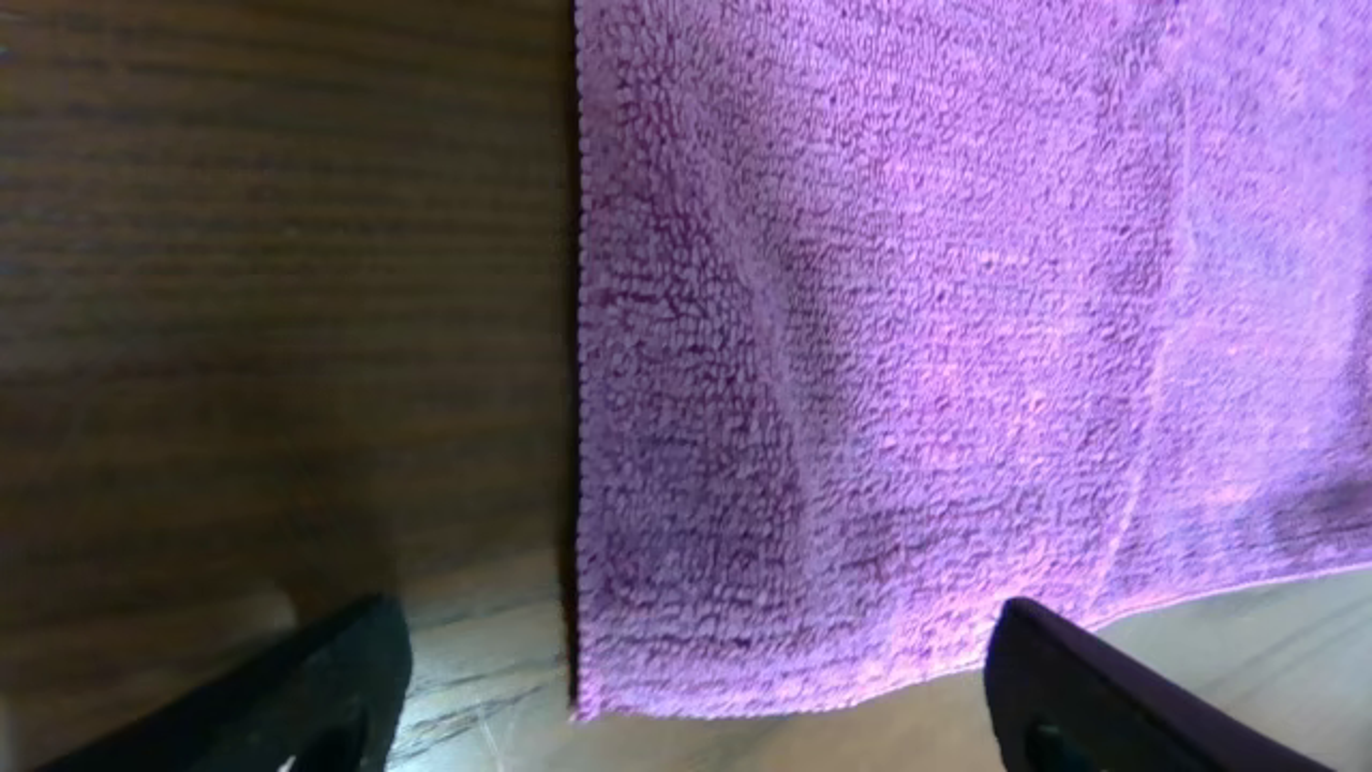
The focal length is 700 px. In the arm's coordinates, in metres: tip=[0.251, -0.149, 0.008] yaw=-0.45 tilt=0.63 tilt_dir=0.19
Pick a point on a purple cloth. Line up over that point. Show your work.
Purple cloth: at (978, 258)
Where the gripper would land: (626, 589)
Error right in the picture: about 0.081 m
Error up in the picture: about 0.057 m
Picture right, in the arm's axes = (cos(yaw), sin(yaw)) = (cos(-0.45), sin(-0.45)) = (0.900, -0.435)
Picture up, in the arm's axes = (-sin(yaw), cos(yaw)) = (0.435, 0.900)
Move = error right * picture right + error up * picture up = 0.081 * (0.900, -0.435) + 0.057 * (0.435, 0.900) = (0.098, 0.016) m
Goal = tip + move = (0.251, -0.149) + (0.098, 0.016) = (0.349, -0.133) m
Distance to move = sqrt(0.098^2 + 0.016^2) = 0.099 m
Lined up before moving (within 0.02 m)? 0.099 >= 0.02, so no
